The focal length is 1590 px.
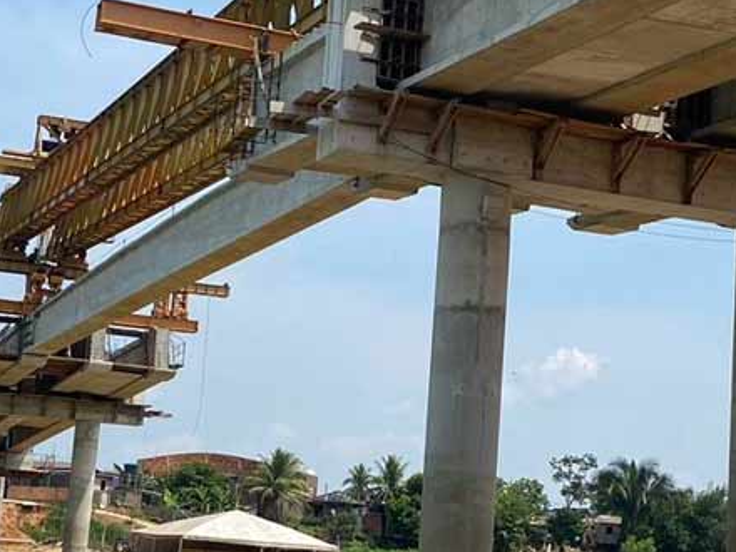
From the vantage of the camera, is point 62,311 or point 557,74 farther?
point 62,311

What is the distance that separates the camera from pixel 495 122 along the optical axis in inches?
745

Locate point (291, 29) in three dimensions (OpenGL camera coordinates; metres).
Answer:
(-1.00, 3.31, -21.68)

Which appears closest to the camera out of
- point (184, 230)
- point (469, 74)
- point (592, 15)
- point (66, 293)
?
point (592, 15)

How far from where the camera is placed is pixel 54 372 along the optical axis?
44580 millimetres

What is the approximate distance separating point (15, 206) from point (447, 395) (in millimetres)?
21609

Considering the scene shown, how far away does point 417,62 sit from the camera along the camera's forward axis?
18.9 m

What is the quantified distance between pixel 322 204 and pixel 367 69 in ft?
17.8

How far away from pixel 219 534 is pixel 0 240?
93.7 feet

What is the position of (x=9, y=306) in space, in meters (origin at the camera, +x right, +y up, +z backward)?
(-8.71, -0.78, -40.07)

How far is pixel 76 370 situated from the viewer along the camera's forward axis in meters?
43.6

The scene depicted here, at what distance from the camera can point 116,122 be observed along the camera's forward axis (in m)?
29.0

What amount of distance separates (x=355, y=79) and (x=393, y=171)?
45.6 inches

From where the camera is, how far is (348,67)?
1864cm

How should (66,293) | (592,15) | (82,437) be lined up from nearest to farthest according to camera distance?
(592,15), (66,293), (82,437)

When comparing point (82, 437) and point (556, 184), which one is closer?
point (556, 184)

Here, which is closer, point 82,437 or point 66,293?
point 66,293

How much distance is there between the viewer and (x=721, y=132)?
64.7 ft

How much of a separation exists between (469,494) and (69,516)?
30.7 m

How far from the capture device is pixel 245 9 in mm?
23355

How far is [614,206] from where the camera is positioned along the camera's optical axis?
20.0 metres

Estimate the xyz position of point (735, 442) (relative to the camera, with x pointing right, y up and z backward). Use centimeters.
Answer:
(468, -213, -1988)

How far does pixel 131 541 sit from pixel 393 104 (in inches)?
2196
